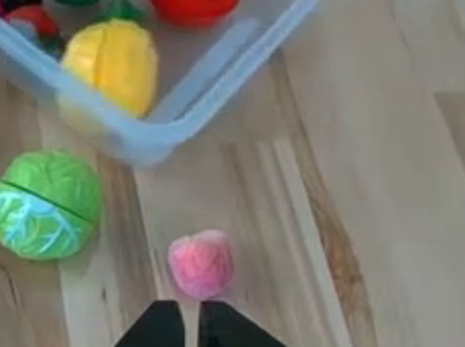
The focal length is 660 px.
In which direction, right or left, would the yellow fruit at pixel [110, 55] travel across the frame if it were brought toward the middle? right
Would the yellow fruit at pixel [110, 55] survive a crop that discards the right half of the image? yes
